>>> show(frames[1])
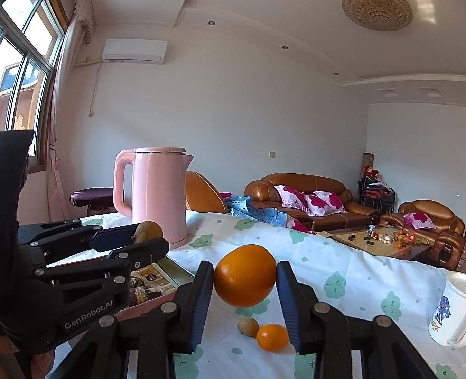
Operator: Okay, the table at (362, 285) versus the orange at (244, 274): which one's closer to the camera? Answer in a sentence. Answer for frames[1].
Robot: Of the table at (362, 285) and the orange at (244, 274), nearest the camera position is the orange.
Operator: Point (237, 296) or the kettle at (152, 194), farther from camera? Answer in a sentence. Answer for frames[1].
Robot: Between point (237, 296) and the kettle at (152, 194), the greater distance from the camera belongs to the kettle at (152, 194).
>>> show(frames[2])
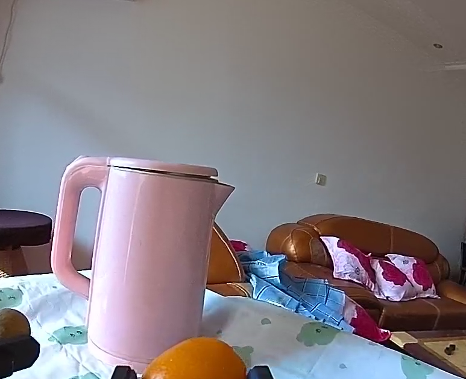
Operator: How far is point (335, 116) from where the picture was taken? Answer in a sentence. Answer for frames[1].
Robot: Seen from the camera, point (335, 116) lies at a depth of 3498 mm.
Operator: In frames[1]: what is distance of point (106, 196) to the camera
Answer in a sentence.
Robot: The range from the camera to point (106, 196) is 1773 mm.
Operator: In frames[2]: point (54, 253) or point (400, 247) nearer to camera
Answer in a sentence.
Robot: Weighing point (54, 253) against point (400, 247) for camera distance, the nearer is point (54, 253).
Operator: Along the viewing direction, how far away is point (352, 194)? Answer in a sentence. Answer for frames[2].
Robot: The distance between the lens and point (352, 194) is 3160 mm.
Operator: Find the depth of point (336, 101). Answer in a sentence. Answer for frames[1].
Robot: The distance between the lens and point (336, 101) is 3468 mm.
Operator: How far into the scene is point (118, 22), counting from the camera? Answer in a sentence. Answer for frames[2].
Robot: The range from the camera to point (118, 22) is 2319 mm.
